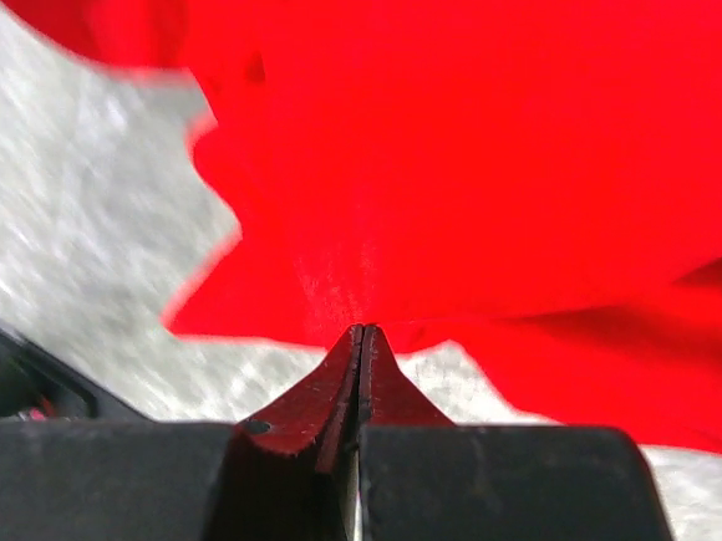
What's the straight distance from the red t-shirt located at column 472, row 166 over to point column 486, row 147? (Unit: millimeters) Number only.
9
Looking at this photo, would you say point column 696, row 212 is nearer to the camera than point column 229, row 3?
Yes
camera to the red t-shirt located at column 472, row 166 distance pls
(Unit: millimeters) Number only.
208
In this picture, how far from the camera is point column 370, row 234? (Unit: millimeters) Number only.
225
distance from camera to point column 486, row 147? (Unit: millimeters) Number only.
205
which of point column 410, row 277 and point column 220, row 389 does the camera see from farther away
point column 220, row 389
How far apart, point to point, are point column 229, row 3 and point column 220, row 389? (Unit: millimeters) Number only.
265
If you stretched a string from point column 696, row 212 straight to point column 700, row 495, how long would it be? (Unit: millimeters) Number only.
140
